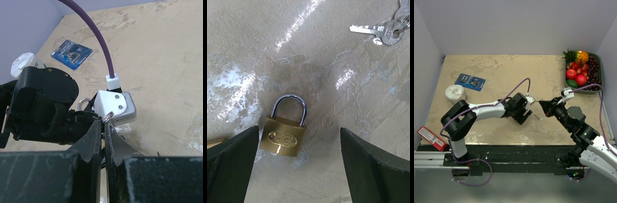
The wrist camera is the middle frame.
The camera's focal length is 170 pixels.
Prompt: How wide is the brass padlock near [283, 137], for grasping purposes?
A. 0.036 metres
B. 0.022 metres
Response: A

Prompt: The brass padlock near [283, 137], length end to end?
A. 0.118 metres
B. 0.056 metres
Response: B

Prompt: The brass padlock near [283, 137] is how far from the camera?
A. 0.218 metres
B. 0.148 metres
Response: B

